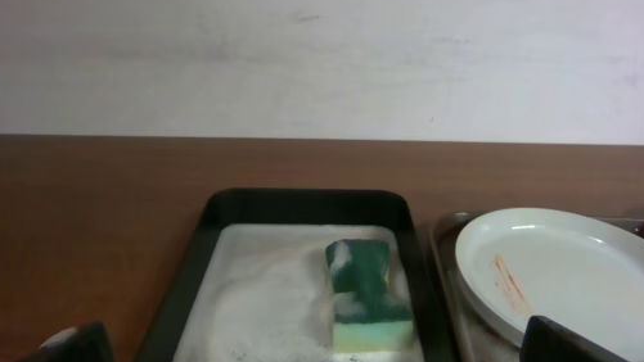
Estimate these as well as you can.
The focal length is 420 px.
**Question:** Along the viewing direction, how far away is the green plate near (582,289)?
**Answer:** 34.7 cm

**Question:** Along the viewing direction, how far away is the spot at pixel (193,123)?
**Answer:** 63.3 cm

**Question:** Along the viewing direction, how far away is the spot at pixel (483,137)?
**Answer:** 62.4 cm

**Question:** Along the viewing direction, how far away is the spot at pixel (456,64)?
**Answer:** 57.8 cm

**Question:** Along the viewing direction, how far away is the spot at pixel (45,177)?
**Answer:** 52.2 cm

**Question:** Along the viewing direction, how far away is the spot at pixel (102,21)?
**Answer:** 57.1 cm

